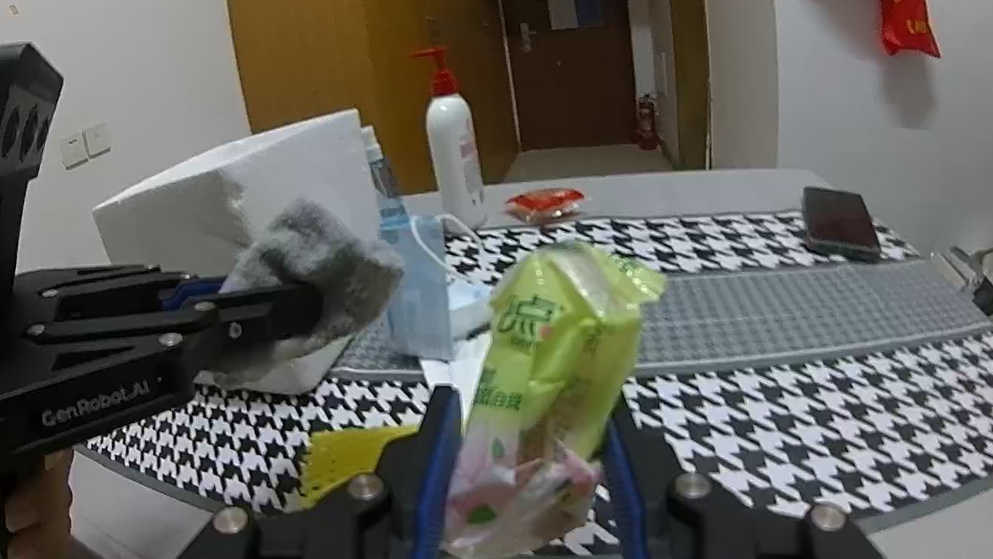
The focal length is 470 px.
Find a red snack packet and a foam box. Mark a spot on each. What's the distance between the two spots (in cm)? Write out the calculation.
Red snack packet: pixel (540, 206), depth ≈ 48.5 cm
Foam box: pixel (199, 213), depth ≈ 22.1 cm
Difference across the image ≈ 20.9 cm
Depth difference = 48.5 − 22.1 = 26.4 cm
Distance = √(difference across the image² + depth difference²) = √(20.9² + 26.4²) = 33.7 cm
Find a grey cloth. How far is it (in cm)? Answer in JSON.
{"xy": [355, 274], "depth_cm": 15.5}
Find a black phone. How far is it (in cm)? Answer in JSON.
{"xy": [839, 227], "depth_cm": 37.6}
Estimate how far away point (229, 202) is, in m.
0.22
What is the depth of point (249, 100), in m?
1.47
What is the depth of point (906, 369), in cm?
22.0
